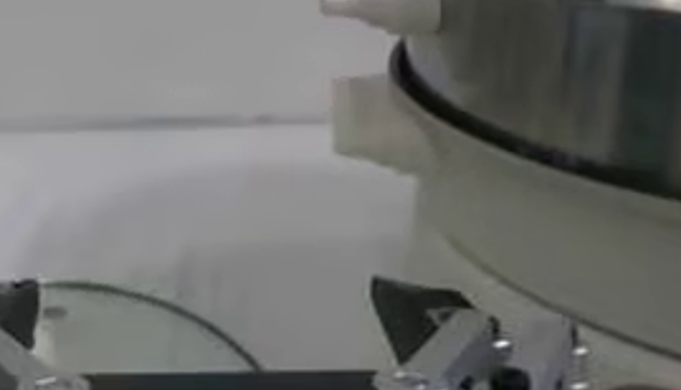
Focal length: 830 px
[request] I'm checking: the point at (148, 246) further than 0.8 m from the camera?
Options: No | Yes
[reply] No
[request] Find the distance between the point at (317, 284) and the camera.
Options: 1.98 m | 1.00 m | 0.50 m | 0.26 m
[reply] 0.50 m
[request] I need to know if the point at (355, 358) is closer than 0.3 m to the camera.
Options: Yes | No
[reply] No
[request] Of the point at (310, 234) and the point at (593, 239), which sits deeper in the scene?
Options: the point at (310, 234) | the point at (593, 239)
[reply] the point at (310, 234)
[request] Camera distance of the point at (256, 155)?
Options: 1.14 m | 0.39 m | 1.95 m | 0.66 m
[reply] 0.66 m
[request] Depth to the point at (662, 317), please.
Options: 0.30 m | 0.59 m
[reply] 0.30 m
